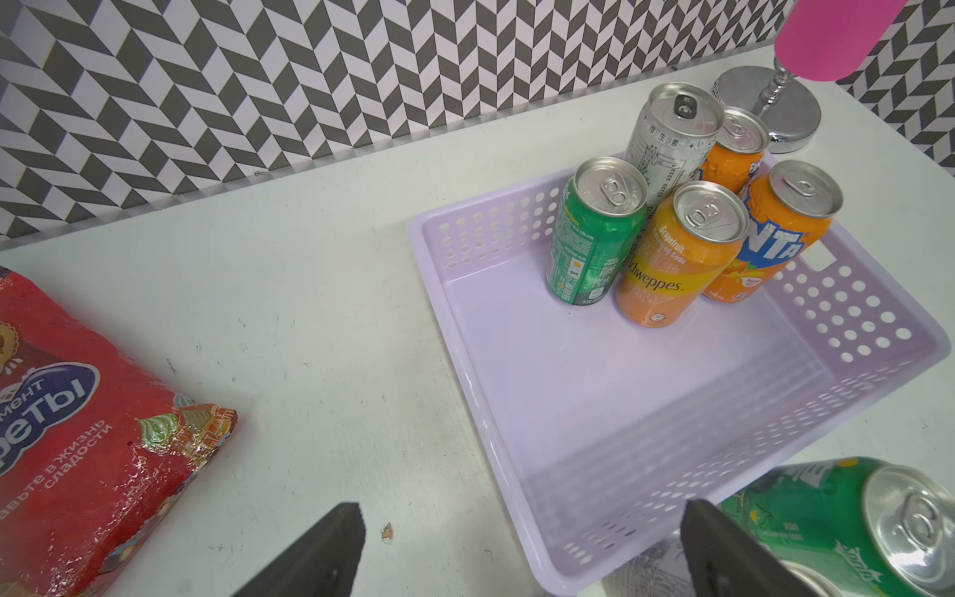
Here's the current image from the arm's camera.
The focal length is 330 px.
Q: How far apart sideways are the gripper tips and the green can at (602, 214), and in what direction?
A: Roughly 6.8 centimeters to the right for the green can at (602, 214).
Q: I need to line up with the silver-white can at (678, 127). How far sideways?
A: 11.8 centimeters to the right, roughly.
Q: Where does the silver-white can at (678, 127) lie vertically with respect to the gripper's line of approach, according to the wrist camera?
A: Roughly 9.6 centimeters up.
Q: how far do the fingers have to go forward to get to the silver-white can at (678, 127)
A: Roughly 20.0 centimeters.
Q: Does the lavender basket at (628, 419) lie closer than 10 centimeters to the tips of the claw?
A: No
Q: What is the remaining forward travel for the fingers to reach the green can at (602, 214)?
A: Around 18.2 centimeters to go.
